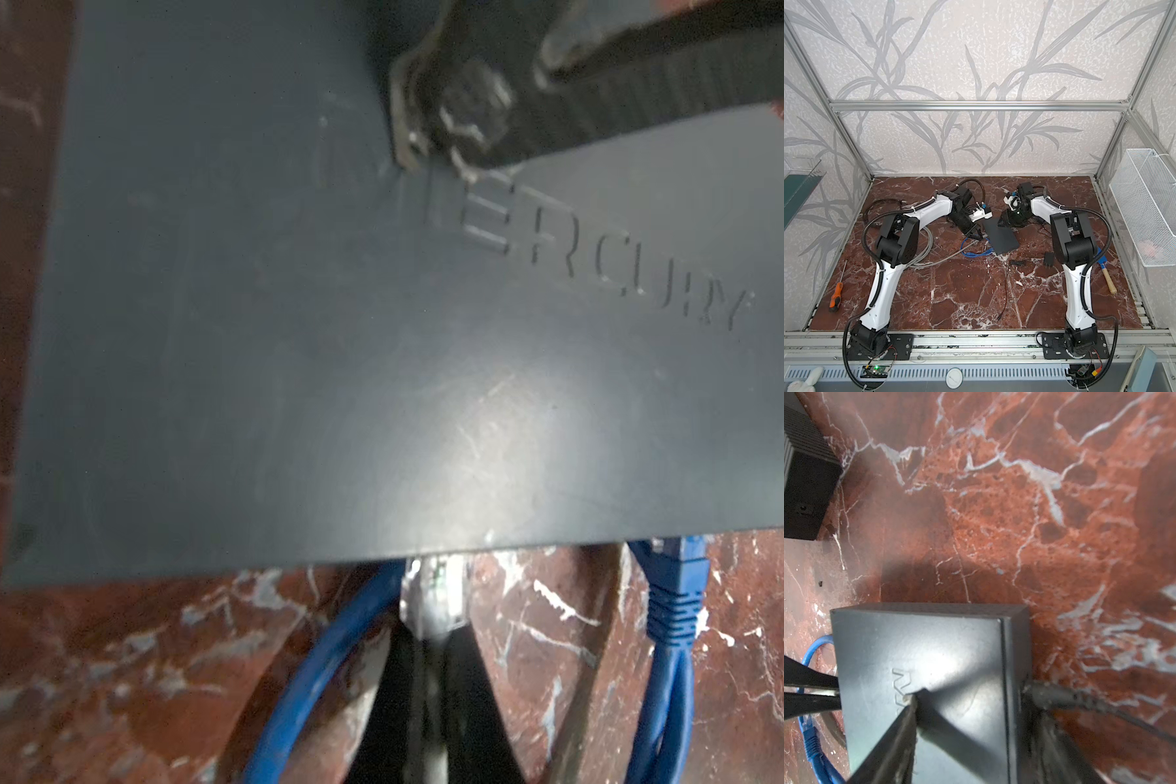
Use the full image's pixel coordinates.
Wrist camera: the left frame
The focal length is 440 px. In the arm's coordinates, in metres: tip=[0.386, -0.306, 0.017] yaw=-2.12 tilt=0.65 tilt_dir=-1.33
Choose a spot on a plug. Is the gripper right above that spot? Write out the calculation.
Plug: at (434, 585)
Going straight down, the gripper lands at: (420, 630)
Gap right in the image ≈ -0.006 m, after correcting for the viewing angle (in raw pixels, the point is right of the landing spot)
Gap up in the image ≈ 0.017 m
Image right, in the arm's axes = (cos(yaw), sin(yaw)) = (cos(-2.12), sin(-2.12)) = (-0.522, -0.853)
Image up, in the arm's axes = (-sin(yaw), cos(yaw)) = (0.853, -0.522)
Move = gap right × image right + gap up × image up = -0.006 × (-0.522, -0.853) + 0.017 × (0.853, -0.522) = (0.018, -0.004) m
Target = tip + move = (0.386, -0.306) + (0.018, -0.004) = (0.404, -0.310) m
Distance to move = √(0.018² + (-0.004)²) = 0.018 m
Lined up (within 0.02 m)? 0.018 < 0.02, so yes
